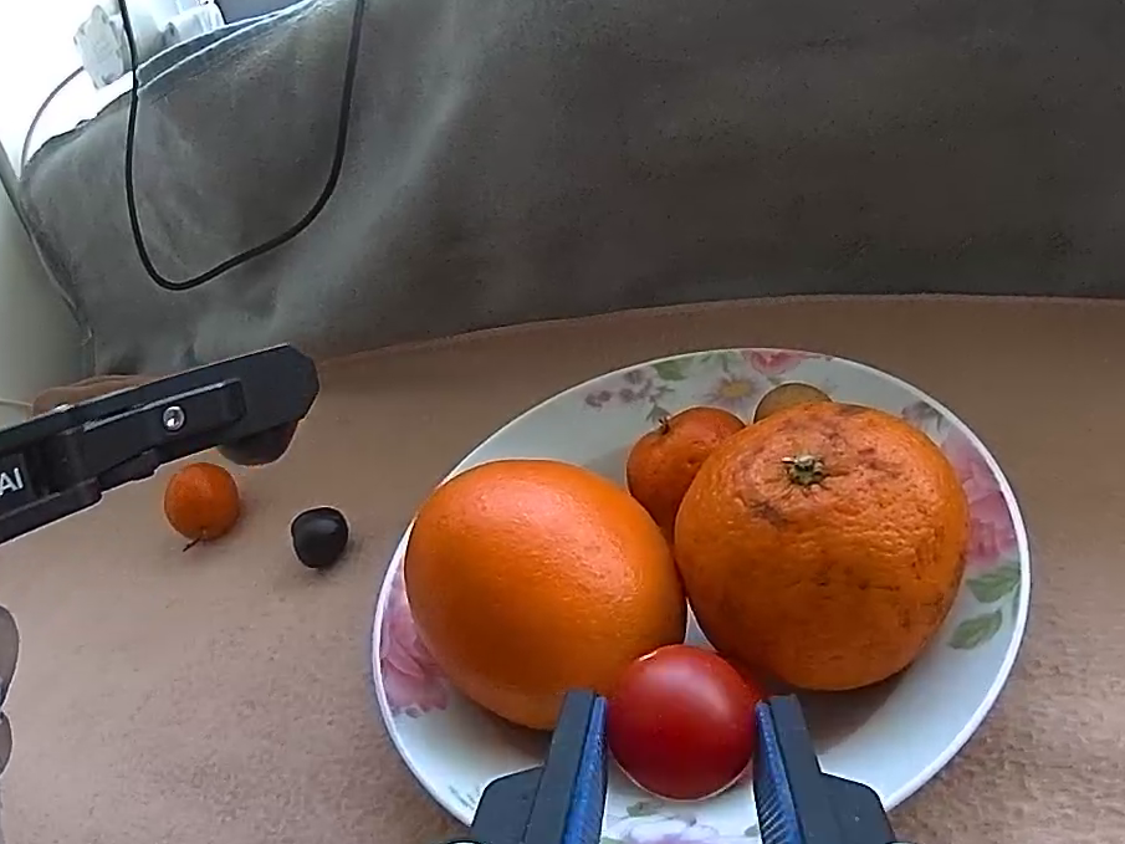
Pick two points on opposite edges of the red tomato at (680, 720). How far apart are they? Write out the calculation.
Actual span ~ 2.5 cm
Endpoints: (670, 798), (691, 647)
Span in pixels = sqrt((691 - 670)**2 + (798 - 647)**2) = 152 px
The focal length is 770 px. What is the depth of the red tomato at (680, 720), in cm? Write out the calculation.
Depth = focal length * actual span / span in pixels = 770 * 2.5 / 152 = 12.7 cm
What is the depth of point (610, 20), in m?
0.226
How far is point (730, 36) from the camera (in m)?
0.226
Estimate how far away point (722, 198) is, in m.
0.276
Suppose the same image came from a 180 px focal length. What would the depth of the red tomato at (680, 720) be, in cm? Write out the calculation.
Depth = focal length * actual span / span in pixels = 180 * 2.5 / 152 = 3.0 cm
